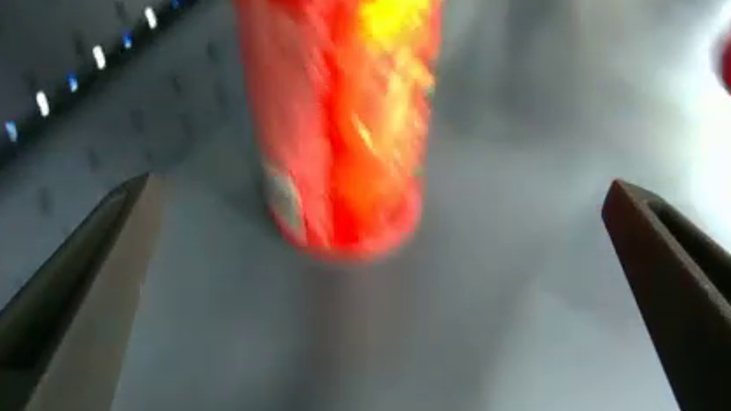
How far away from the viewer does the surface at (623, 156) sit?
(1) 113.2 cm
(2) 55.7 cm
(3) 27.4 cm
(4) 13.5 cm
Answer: (3) 27.4 cm
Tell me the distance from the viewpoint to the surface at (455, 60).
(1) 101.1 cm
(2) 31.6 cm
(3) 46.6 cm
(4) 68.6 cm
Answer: (2) 31.6 cm
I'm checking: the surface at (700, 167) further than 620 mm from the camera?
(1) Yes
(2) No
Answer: (2) No
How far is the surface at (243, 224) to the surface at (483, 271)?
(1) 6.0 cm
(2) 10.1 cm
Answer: (2) 10.1 cm
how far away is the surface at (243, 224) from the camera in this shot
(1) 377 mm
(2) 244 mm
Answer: (2) 244 mm
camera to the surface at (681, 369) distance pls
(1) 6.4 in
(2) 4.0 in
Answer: (2) 4.0 in
